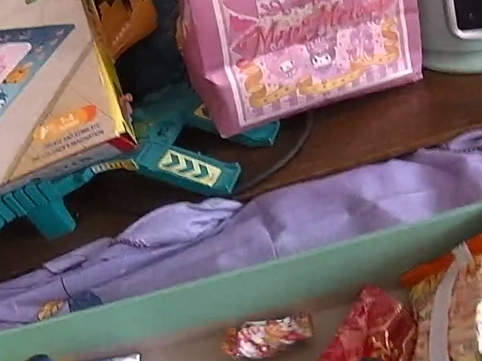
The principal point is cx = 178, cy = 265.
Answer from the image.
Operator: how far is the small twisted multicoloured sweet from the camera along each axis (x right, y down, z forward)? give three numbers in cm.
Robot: (4.0, 5.4, 28.8)
